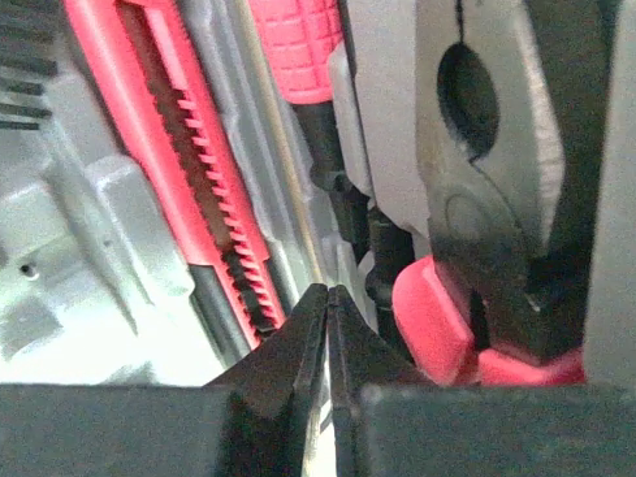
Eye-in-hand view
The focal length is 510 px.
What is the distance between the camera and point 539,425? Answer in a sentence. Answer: That's 0.032 metres.
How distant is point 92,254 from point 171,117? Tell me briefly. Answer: About 0.040 metres.
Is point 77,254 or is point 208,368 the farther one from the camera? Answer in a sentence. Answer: The more distant is point 208,368.
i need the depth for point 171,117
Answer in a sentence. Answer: Its depth is about 0.122 metres.
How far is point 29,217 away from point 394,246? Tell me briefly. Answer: Looks like 0.093 metres.
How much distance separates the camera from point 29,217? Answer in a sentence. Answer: It's about 0.124 metres away.
